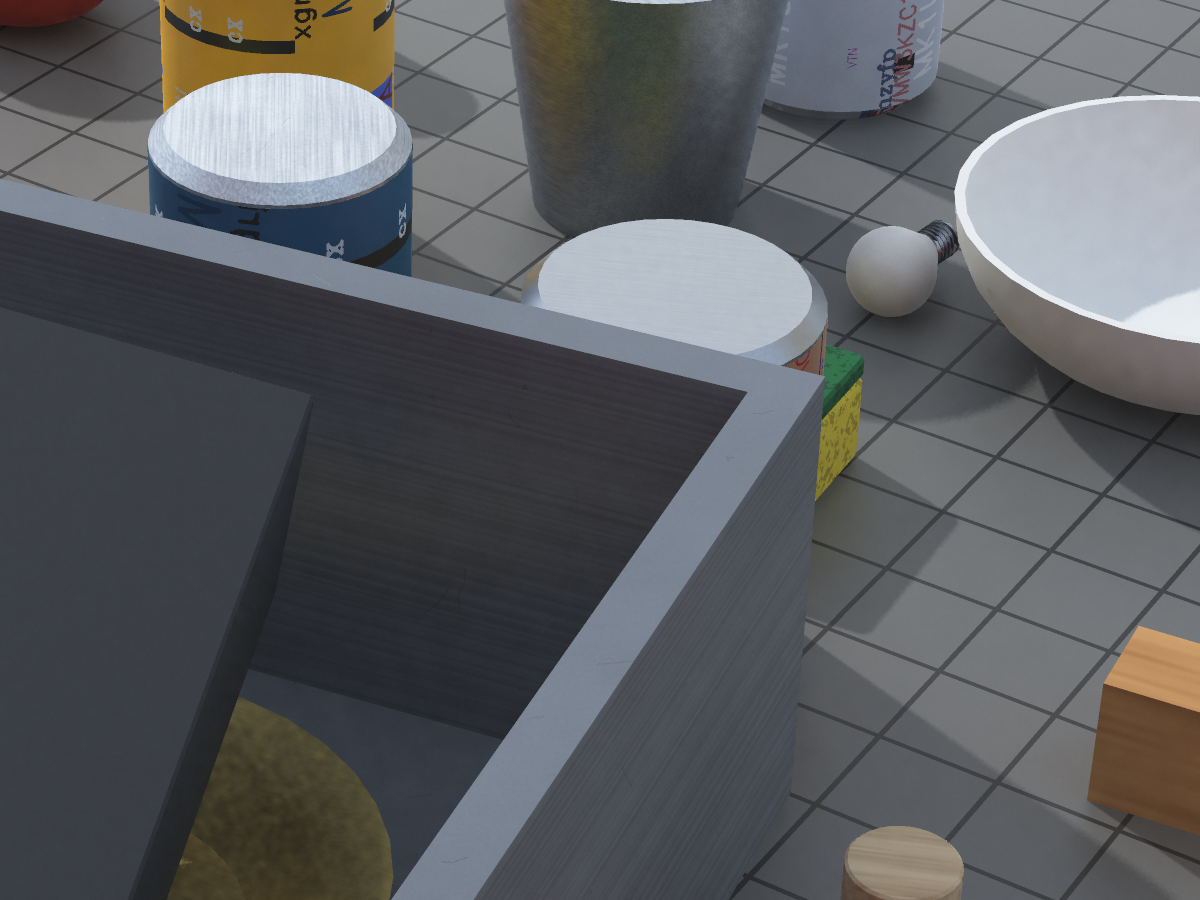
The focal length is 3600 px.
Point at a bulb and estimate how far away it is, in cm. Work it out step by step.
Pixel: (898, 266)
Endpoints: (846, 276), (937, 266)
Size in the image = sqrt((937 - 846)^2 + (276 - 266)^2) = 92 px
Real size: about 2.7 cm
Depth = focal length * real size / size in the image = 3600 * 2.7 / 92 = 105.7 cm
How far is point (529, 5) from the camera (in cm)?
105.6
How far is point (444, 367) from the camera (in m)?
0.835
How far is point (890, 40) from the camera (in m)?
1.154
